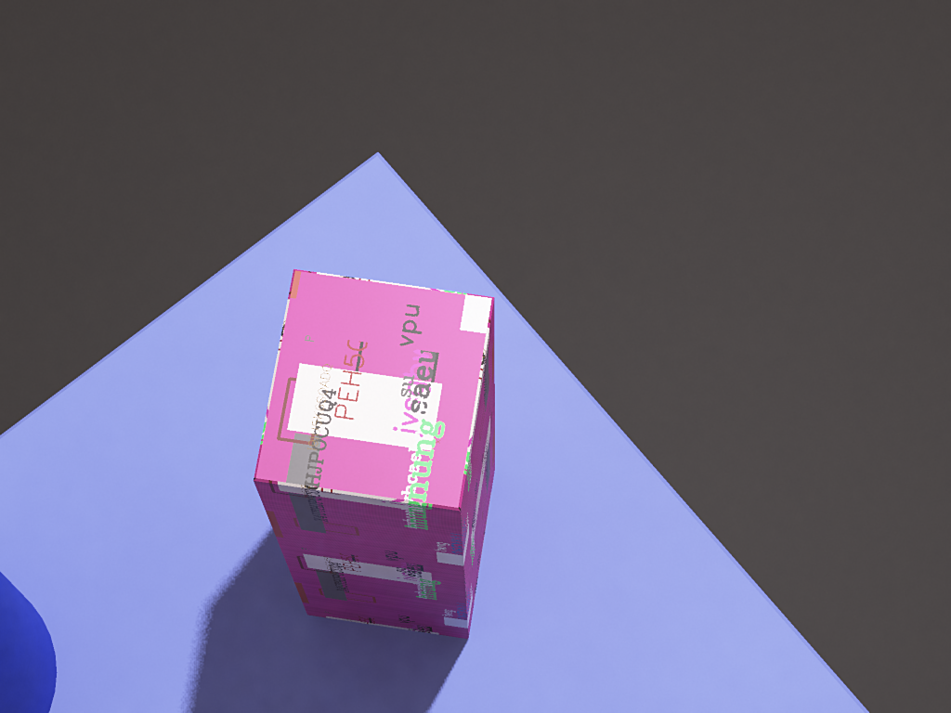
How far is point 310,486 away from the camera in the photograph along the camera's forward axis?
0.723 metres

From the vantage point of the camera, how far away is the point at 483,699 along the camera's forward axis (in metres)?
0.920

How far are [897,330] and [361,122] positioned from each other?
0.452m

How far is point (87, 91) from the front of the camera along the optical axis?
1.791m

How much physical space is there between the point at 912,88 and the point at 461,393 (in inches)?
44.65

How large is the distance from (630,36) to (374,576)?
3.402 ft

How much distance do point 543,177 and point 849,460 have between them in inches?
12.81

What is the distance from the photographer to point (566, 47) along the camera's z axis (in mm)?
1799

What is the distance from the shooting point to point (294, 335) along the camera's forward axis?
73.9 centimetres

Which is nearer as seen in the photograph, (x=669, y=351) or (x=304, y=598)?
(x=304, y=598)

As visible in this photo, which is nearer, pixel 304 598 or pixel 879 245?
pixel 304 598

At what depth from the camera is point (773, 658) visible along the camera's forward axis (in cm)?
92.4

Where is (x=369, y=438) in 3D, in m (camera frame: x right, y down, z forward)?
(-0.035, 0.027, 0.727)

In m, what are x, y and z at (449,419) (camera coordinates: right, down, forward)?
(-0.009, 0.020, 0.729)

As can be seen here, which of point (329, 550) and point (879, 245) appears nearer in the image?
point (329, 550)

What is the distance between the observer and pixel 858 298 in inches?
68.14

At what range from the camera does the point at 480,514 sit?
873 millimetres
